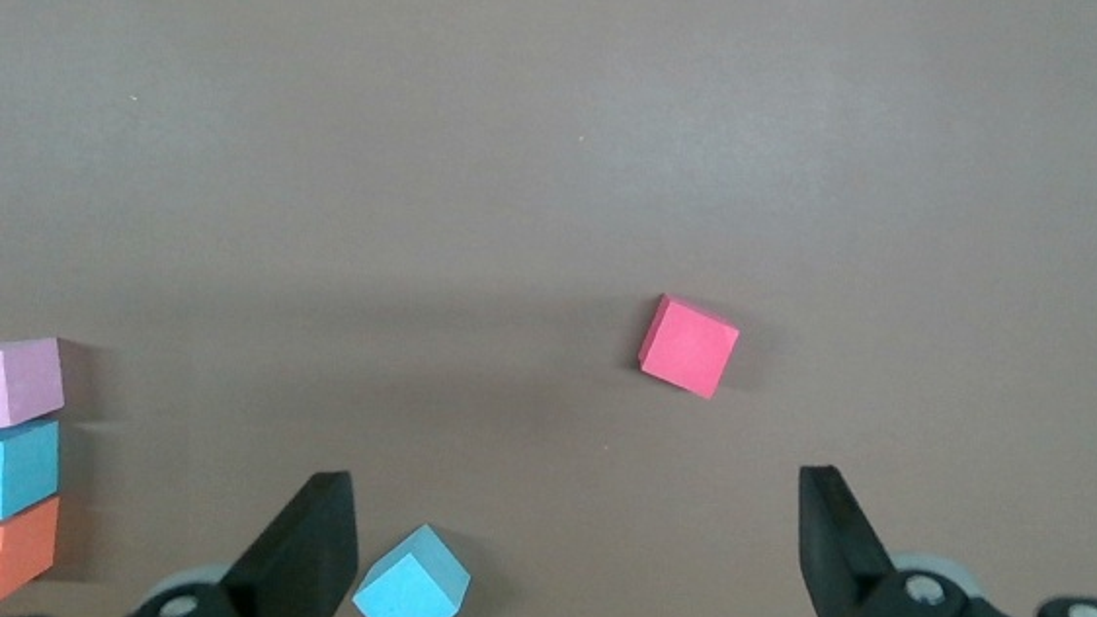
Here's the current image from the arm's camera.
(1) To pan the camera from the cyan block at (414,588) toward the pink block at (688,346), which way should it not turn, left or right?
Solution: left
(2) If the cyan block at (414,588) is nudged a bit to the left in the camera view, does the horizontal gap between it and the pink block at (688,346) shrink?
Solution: no
